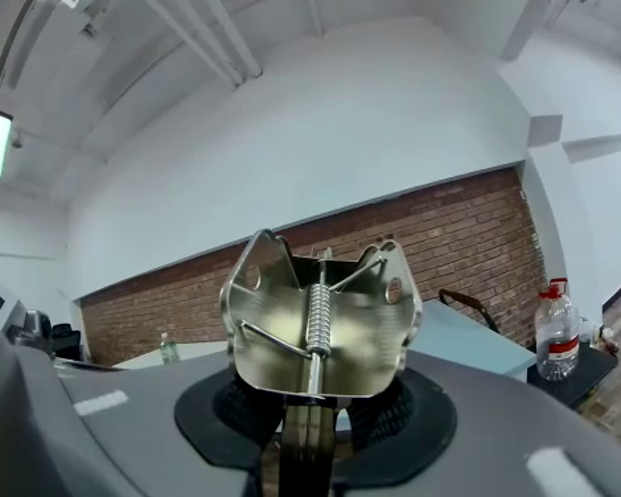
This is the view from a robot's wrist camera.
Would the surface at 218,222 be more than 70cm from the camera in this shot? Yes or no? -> yes
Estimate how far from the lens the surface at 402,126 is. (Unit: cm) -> 103.7cm
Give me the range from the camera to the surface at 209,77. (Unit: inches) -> 57.0in
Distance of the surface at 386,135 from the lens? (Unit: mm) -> 1059mm
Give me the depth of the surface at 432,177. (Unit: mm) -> 984mm
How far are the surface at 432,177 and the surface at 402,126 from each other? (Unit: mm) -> 379mm
